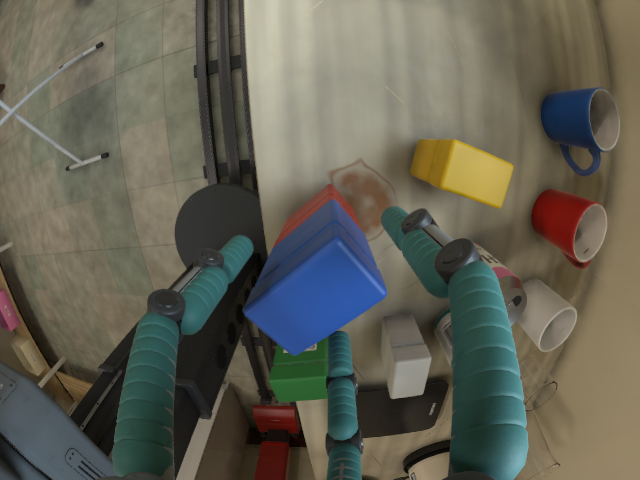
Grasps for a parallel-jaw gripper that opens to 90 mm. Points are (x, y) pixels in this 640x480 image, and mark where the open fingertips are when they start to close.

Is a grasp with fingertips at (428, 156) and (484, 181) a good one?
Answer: No

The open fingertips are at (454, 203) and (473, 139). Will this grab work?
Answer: Yes

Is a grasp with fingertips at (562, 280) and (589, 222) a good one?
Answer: No

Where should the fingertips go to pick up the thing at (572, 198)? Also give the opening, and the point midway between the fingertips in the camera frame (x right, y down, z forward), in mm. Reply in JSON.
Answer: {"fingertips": [[564, 256], [586, 194]], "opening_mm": 90, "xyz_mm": [337, -19, 258]}

